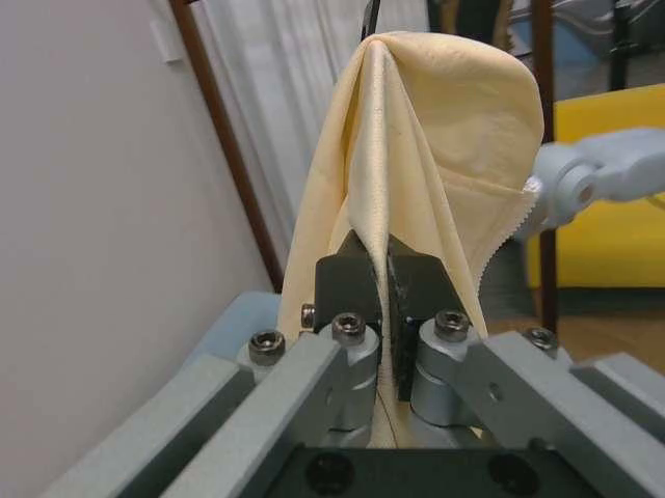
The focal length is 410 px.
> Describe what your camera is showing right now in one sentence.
A gripper with grey metal linkages and black fingertips is pinching a piece of pale yellow fabric in a room, with a white wall on the left and a bright yellow object in the background.
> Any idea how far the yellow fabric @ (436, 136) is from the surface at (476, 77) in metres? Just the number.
0.036
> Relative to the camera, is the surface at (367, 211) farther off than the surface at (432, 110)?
No
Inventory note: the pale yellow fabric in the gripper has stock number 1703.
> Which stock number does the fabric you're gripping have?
Stock number 1703
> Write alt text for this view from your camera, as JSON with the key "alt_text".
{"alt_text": "Close-up of a robotic gripper holding a pale yellow cloth, with a bright yellow object and a white robotic-looking part blurred behind it"}
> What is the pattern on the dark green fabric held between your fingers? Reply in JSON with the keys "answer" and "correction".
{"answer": null, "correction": "The fabric between the fingers is pale yellow rather than dark green, and it looks plain."}
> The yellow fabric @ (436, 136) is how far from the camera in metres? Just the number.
0.234
